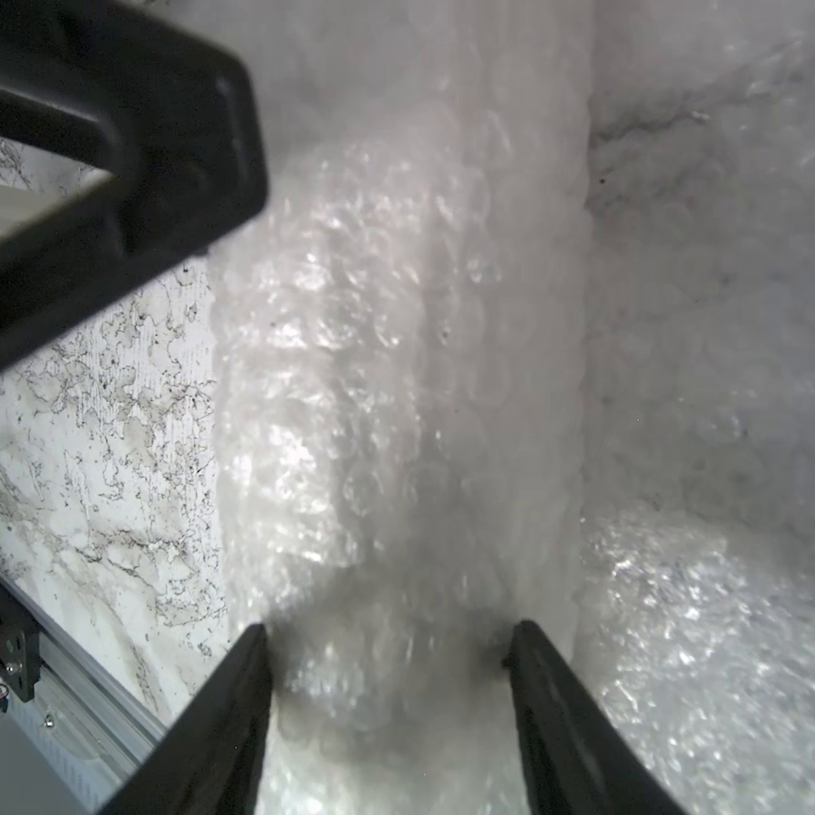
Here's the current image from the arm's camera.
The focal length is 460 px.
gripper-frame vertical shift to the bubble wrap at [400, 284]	up by 70 millimeters
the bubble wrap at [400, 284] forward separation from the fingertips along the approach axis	10 millimeters
